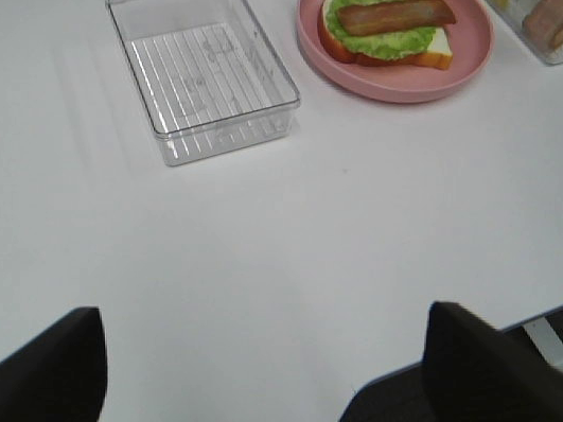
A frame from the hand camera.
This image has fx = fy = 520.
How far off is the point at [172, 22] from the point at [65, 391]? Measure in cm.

51.9 centimeters

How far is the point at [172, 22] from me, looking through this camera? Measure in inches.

21.8 inches

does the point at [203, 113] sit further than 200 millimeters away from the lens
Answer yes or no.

yes

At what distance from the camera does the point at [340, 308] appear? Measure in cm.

40.7 centimeters

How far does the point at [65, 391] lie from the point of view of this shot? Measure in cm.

9.7 centimeters

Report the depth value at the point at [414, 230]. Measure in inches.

17.8 inches

